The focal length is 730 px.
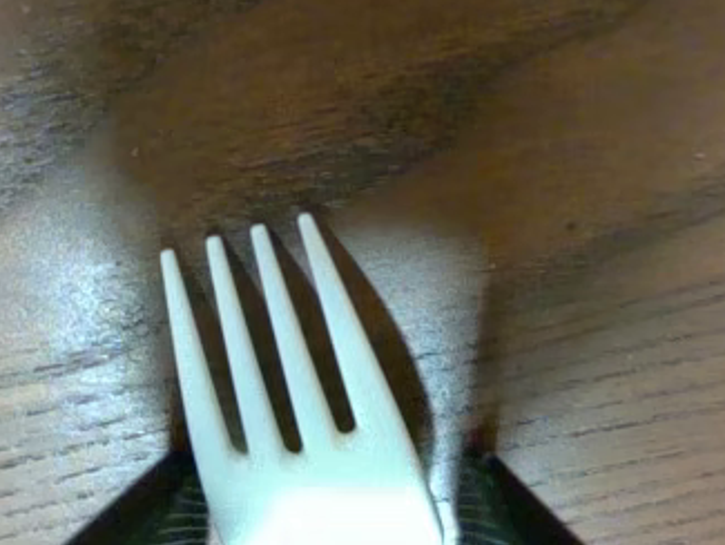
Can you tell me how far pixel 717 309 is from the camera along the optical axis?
0.273 feet

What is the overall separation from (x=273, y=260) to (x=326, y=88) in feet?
0.064

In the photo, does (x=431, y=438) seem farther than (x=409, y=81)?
Yes

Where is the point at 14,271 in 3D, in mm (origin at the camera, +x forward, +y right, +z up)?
(79, -39, 0)

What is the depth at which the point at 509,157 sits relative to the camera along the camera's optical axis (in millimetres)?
73

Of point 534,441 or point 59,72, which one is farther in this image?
point 534,441

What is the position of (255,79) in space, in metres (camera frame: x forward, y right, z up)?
(0.068, -0.010, 0.018)

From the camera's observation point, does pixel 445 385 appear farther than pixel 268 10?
Yes

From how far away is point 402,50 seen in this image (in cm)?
6.7

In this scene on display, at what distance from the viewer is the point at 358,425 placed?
3.21 inches

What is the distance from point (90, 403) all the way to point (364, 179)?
0.147 ft

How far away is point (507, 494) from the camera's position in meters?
0.081

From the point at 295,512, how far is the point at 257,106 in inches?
1.78

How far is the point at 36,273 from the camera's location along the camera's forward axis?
7.9 centimetres

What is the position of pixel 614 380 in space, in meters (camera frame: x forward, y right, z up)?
(0.088, 0.030, -0.013)

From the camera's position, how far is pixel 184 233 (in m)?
0.077

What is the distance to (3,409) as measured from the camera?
3.50 inches

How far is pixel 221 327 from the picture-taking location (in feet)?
0.264

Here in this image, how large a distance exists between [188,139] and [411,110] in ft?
0.073

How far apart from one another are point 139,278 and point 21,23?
2.9 centimetres

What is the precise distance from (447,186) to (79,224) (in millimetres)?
39
